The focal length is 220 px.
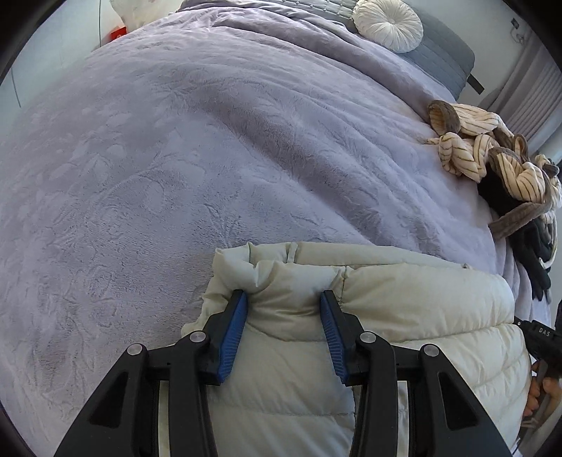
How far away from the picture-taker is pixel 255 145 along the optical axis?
186 millimetres

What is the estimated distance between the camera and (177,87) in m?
0.197

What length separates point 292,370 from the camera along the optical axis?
0.301 ft

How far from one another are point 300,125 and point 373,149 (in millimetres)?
87

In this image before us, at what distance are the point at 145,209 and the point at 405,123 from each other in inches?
17.64

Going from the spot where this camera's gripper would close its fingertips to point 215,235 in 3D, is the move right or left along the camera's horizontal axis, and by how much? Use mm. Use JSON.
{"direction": "left", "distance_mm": 43}

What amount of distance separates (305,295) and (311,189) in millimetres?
100

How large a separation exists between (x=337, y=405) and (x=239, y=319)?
6.7 centimetres

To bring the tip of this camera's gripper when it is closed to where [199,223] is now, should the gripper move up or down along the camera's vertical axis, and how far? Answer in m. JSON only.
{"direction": "up", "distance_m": 0.045}

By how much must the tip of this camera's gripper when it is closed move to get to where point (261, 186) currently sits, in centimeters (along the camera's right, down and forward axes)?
(-1.7, -7.5, 3.3)

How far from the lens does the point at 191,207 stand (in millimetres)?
139

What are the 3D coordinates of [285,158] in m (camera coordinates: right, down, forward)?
(0.001, -0.072, 0.184)

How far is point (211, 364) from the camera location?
0.213ft

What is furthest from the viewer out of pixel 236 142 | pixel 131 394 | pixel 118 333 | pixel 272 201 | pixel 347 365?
pixel 236 142

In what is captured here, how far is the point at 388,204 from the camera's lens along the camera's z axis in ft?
0.615

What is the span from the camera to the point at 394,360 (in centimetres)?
6.0

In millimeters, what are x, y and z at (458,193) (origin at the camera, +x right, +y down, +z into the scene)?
(296, -78, 275)

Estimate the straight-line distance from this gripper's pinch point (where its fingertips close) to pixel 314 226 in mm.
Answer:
58

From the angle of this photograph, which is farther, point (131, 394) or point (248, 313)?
point (248, 313)

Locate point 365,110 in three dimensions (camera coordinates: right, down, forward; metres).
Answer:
(0.136, -0.216, 0.302)

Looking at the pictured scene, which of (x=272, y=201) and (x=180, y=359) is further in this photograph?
(x=272, y=201)

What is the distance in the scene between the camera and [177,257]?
12.1 cm

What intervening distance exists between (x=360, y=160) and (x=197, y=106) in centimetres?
18.4

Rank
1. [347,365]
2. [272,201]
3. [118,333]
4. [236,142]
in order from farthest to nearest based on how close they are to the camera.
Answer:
1. [236,142]
2. [272,201]
3. [118,333]
4. [347,365]

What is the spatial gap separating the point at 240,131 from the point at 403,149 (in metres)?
0.231

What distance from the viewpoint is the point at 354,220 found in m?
0.176
